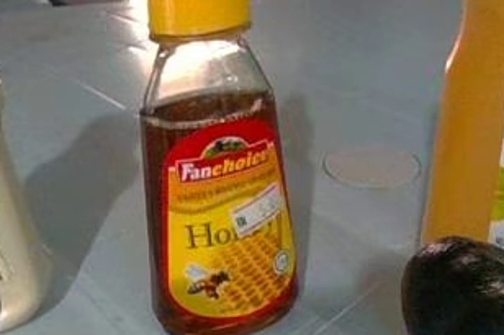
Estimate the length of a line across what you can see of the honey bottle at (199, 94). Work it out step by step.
Real size ~ 4.1 cm
Edges: (144, 99), (270, 89)
Size in the image = sqrt((270 - 144)**2 + (99 - 89)**2) = 126 px
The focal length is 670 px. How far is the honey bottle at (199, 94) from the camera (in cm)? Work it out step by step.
Distance = focal length * real size / size in the image = 670 * 4.1 / 126 = 21.8 cm
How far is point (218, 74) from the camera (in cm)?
20.7
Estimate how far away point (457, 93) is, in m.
0.174
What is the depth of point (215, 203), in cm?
22.0
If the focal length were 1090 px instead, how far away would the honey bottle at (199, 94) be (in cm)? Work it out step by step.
Distance = focal length * real size / size in the image = 1090 * 4.1 / 126 = 35.5 cm
